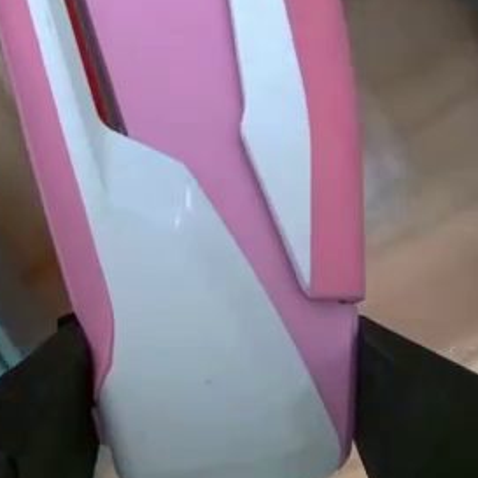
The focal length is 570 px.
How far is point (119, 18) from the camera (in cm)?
7.9
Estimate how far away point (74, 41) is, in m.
0.079
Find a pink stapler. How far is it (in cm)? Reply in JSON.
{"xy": [188, 226], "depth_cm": 8.0}
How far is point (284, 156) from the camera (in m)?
0.079
